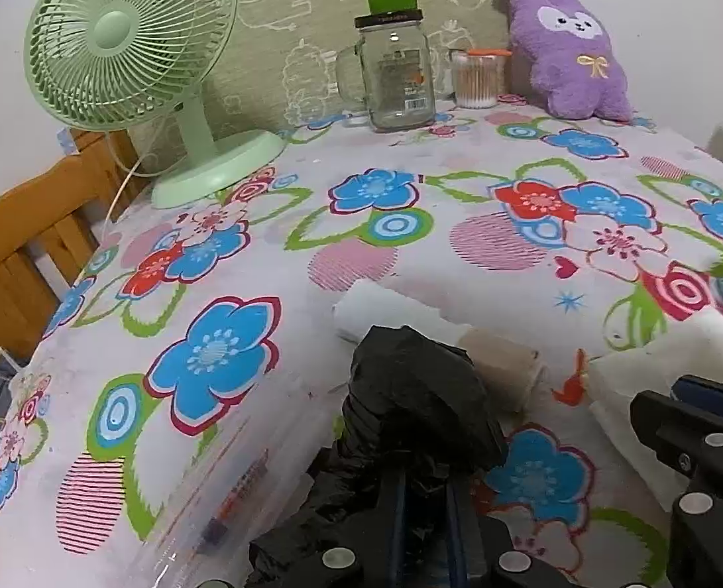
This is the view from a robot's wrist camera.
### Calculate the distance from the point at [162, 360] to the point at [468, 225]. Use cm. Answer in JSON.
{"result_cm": 20.1}

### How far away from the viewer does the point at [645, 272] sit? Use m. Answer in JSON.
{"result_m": 0.188}

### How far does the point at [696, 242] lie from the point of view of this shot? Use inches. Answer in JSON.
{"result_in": 7.9}

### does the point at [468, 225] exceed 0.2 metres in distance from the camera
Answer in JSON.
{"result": true}

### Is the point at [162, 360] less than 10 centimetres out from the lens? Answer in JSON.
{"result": false}

